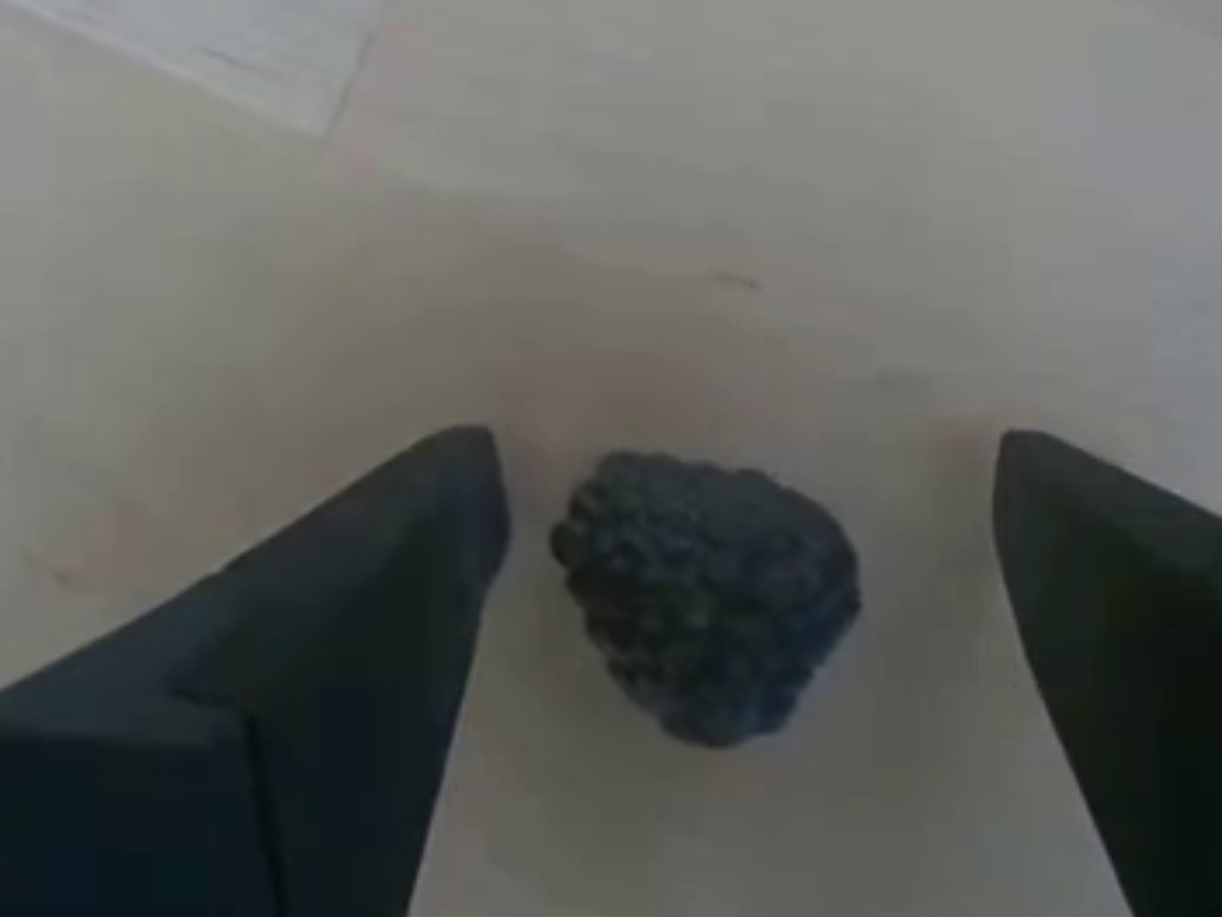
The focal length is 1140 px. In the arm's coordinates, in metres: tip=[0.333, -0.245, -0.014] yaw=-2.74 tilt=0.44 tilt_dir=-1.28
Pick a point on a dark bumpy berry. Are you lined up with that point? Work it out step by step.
Dark bumpy berry: pixel (706, 595)
Spot straight below the gripper: (769, 504)
Gap right in the image ≈ -0.006 m
Gap up in the image ≈ -0.007 m
Image right, in the arm's axes = (cos(yaw), sin(yaw)) = (cos(-2.74), sin(-2.74)) = (-0.920, -0.391)
Image up, in the arm's axes = (-sin(yaw), cos(yaw)) = (0.391, -0.920)
Move = gap right × image right + gap up × image up = -0.006 × (-0.920, -0.391) + (-0.007) × (0.391, -0.920) = (0.003, 0.009) m
New position = tip + move = (0.333, -0.245) + (0.003, 0.009) = (0.336, -0.236) m
Distance to move = √(0.003² + 0.009²) = 0.009 m
Lined up (within 0.02 m)? 0.009 < 0.02, so yes
